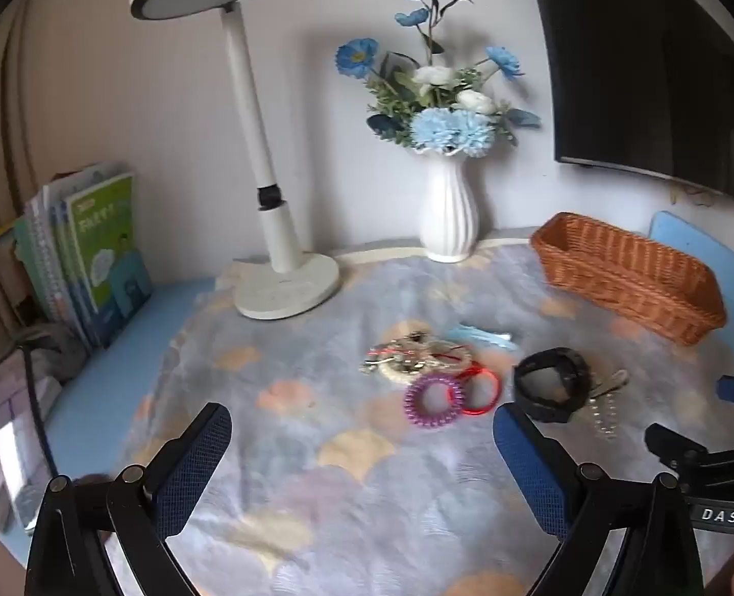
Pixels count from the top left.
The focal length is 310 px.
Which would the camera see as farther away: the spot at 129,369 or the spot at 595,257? spot at 595,257
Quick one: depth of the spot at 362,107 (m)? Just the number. 0.421
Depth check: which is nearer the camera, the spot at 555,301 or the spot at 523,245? spot at 555,301
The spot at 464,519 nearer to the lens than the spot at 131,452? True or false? true
